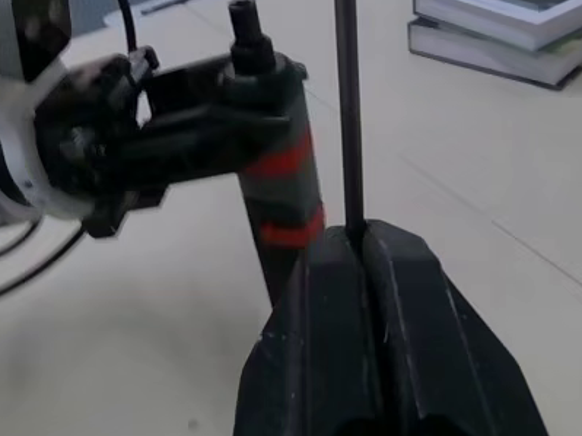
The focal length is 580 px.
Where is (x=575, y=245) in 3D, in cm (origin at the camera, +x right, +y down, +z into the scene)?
(17.4, 1.7, 34.7)

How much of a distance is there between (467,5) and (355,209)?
18.89 inches

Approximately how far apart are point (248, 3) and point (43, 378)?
0.248 m

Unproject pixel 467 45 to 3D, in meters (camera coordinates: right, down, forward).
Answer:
(0.167, -0.163, 0.531)

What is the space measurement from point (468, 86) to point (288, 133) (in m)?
0.354

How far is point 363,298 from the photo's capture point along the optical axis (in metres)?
0.072

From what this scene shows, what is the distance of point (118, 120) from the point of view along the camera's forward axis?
9.26 inches

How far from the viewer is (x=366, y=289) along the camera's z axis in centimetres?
7.6

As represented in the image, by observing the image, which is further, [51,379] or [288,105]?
[51,379]

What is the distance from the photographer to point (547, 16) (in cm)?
45.5

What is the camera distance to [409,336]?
0.213ft

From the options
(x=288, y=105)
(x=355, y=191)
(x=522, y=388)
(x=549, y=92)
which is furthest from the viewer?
(x=549, y=92)

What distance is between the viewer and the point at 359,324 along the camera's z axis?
0.220 ft

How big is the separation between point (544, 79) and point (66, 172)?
416 mm

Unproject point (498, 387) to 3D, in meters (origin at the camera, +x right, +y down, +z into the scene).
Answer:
(0.022, 0.018, 0.062)

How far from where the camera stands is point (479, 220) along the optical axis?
37.7 centimetres

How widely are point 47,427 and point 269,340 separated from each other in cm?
28.7

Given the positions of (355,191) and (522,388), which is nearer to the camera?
(522,388)

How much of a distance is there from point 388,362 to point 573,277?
30.4 centimetres

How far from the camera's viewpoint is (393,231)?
0.085 metres

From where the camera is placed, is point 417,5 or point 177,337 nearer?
point 177,337

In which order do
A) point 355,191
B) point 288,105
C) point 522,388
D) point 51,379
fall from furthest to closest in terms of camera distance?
point 51,379
point 288,105
point 355,191
point 522,388

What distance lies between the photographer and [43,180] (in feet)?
0.787
